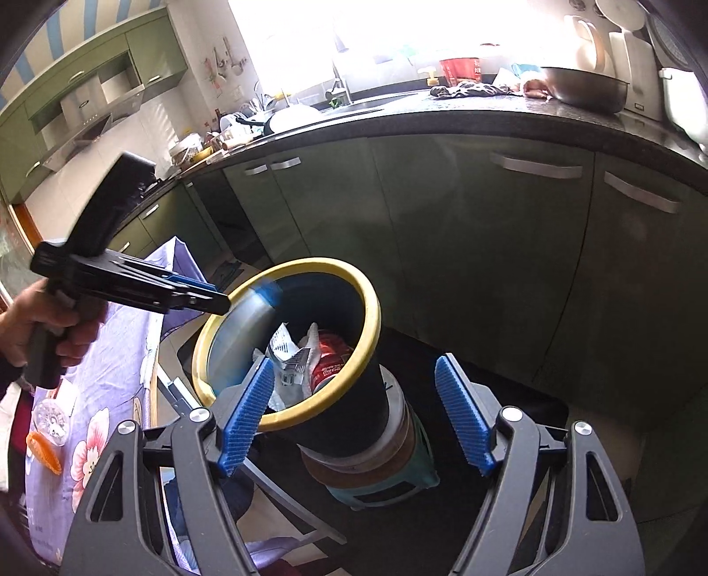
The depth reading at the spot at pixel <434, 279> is 0.64 m.
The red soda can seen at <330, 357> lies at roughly 0.36 m from the camera.
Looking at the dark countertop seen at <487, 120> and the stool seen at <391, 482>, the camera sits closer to the dark countertop.
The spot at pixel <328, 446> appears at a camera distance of 0.33 m.
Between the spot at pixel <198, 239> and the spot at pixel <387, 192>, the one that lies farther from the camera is the spot at pixel <198, 239>.
